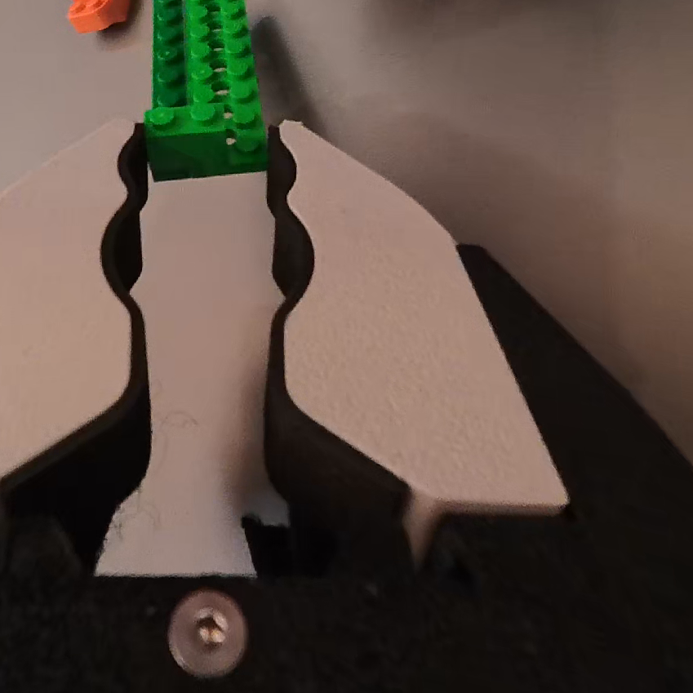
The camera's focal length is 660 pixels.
Input: checking depth order, the spot at pixel (x=447, y=531) or the spot at pixel (x=446, y=277) nearer the camera?
Output: The spot at pixel (x=447, y=531).
Input: what depth is the spot at pixel (x=289, y=250) at
Use cm. Roughly is fine.
Output: 10 cm.
Input: Tell me which of the spot at pixel (x=366, y=546) and the spot at pixel (x=212, y=221) sits nearer to the lens.
Output: The spot at pixel (x=366, y=546).
Input: From the viewpoint of this shot, is the spot at pixel (x=287, y=424) under 4 cm away? True or false?
Output: False.
Input: I want to know how far the spot at pixel (x=440, y=619) is from the spot at pixel (x=446, y=277). Use cm. Roughly is fine.
Output: 5 cm.
Input: Could you estimate how far the spot at pixel (x=440, y=619) is from the camera? Use cm. Roughly is fine.
Output: 6 cm.
Input: Next, the distance between the spot at pixel (x=212, y=221) and the spot at pixel (x=447, y=531). Use cm. Roughly is fine.
Output: 11 cm.
Input: Estimate how far the spot at pixel (x=287, y=424) lies from the spot at pixel (x=289, y=250) in the physical scene. Use cm. Roughly is fine.
Output: 3 cm.
